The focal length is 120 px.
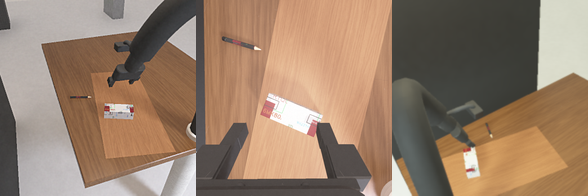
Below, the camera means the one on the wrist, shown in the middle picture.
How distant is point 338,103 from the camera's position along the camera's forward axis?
0.845ft

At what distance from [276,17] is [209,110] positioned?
0.264m

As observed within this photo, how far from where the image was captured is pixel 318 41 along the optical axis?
0.257 metres

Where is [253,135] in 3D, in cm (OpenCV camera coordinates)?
(-9.5, 8.7, 26.9)

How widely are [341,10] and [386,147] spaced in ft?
1.036

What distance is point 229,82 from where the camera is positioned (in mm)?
271

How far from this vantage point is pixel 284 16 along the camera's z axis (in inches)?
10.24

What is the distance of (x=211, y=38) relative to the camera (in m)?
0.271

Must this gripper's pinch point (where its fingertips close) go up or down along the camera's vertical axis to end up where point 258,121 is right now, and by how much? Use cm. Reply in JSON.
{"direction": "down", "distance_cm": 2.4}

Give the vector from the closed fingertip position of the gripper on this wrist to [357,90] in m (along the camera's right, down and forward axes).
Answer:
(0.151, -0.046, 0.139)

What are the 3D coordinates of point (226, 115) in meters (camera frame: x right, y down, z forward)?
(-0.160, 0.041, 0.273)

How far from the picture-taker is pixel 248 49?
10.52 inches

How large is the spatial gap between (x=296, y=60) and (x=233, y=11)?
0.185 meters

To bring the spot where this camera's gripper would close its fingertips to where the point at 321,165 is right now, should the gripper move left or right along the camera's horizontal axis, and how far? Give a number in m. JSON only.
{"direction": "right", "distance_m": 0.073}

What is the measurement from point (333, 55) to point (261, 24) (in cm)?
17.7

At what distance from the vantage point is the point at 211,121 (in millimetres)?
275

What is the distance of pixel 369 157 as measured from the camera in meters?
0.257

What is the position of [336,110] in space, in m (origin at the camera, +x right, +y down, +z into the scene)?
(0.094, 0.028, 0.258)

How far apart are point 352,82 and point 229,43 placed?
29.5 centimetres

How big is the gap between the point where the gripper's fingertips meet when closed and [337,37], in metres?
0.239

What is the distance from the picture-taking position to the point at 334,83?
0.843 feet

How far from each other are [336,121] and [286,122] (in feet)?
0.370
